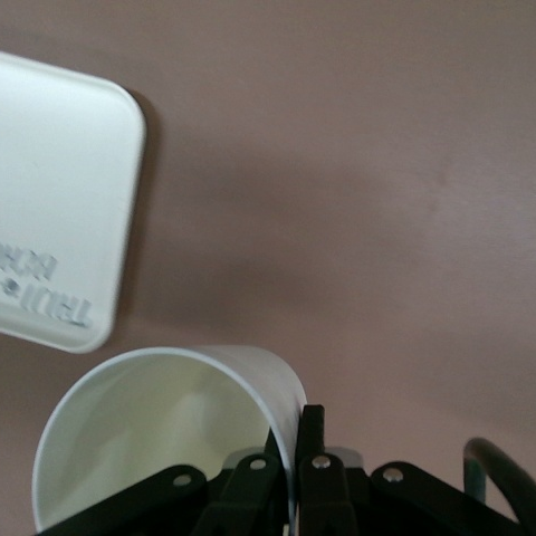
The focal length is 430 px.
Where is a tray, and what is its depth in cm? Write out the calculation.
Pixel: (34, 169)
Edge pixels: (56, 67), (56, 347)
Span in pixels = 347 - 67 = 280 px
Real span ≈ 22.4 cm
Depth = focal length * real span / span in pixels = 430 * 22.4 / 280 = 34.4 cm
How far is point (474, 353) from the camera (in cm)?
34.2
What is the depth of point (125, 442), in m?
0.169
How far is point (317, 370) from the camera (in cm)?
35.6
